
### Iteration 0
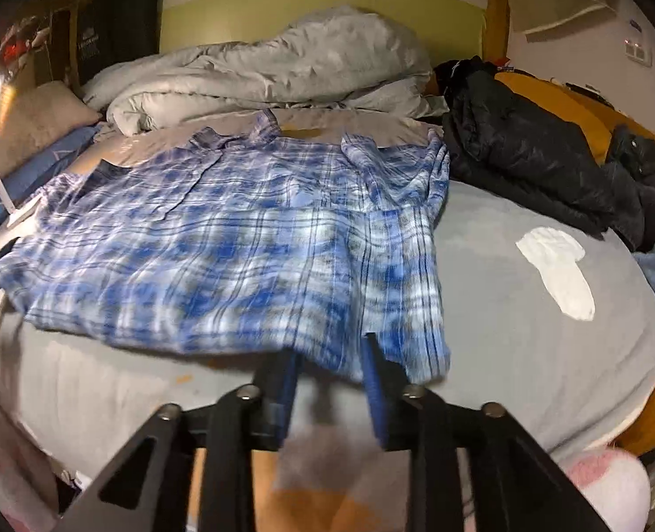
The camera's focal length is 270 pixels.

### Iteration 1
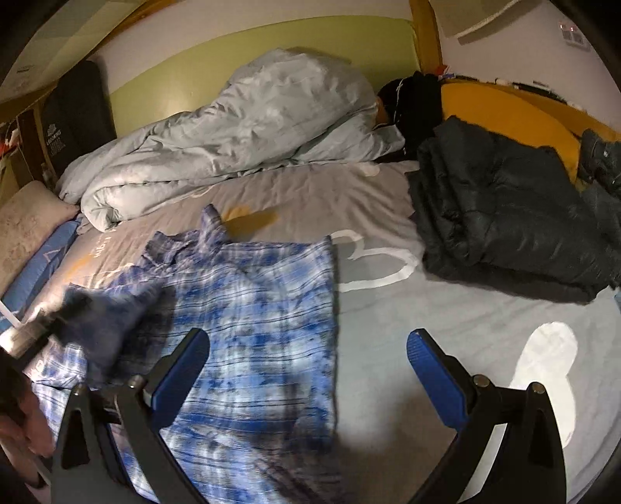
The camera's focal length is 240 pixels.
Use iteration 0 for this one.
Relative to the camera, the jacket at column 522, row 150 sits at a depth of 9.5 inches.
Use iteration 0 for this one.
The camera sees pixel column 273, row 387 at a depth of 3.2 inches.
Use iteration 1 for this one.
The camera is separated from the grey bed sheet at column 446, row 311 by 8.2 inches.
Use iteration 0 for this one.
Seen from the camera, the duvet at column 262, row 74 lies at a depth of 24.5 inches.
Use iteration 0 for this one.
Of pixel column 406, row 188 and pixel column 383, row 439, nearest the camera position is pixel column 383, row 439.
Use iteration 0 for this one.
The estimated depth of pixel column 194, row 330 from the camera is 5.6 inches.
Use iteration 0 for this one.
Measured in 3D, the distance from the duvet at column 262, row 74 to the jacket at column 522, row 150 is 27.7 inches.
